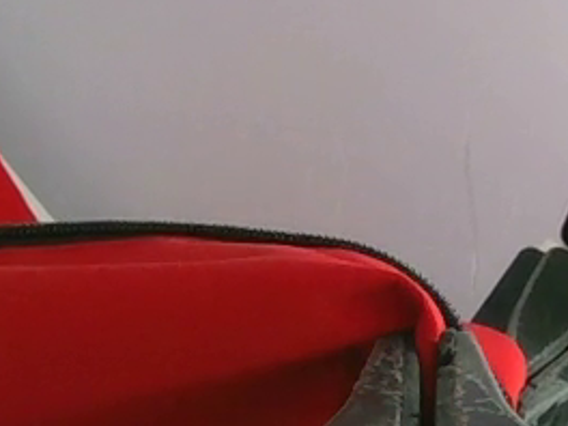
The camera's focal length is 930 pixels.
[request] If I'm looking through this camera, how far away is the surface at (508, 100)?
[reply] Around 0.791 m.
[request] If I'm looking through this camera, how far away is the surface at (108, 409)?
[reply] Around 0.145 m.
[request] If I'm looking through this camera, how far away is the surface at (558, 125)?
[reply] Around 0.783 m.
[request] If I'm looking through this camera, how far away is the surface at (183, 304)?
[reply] Around 0.143 m.
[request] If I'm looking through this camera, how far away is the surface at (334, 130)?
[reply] Around 0.822 m.
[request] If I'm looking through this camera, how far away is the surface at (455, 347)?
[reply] Around 0.132 m.
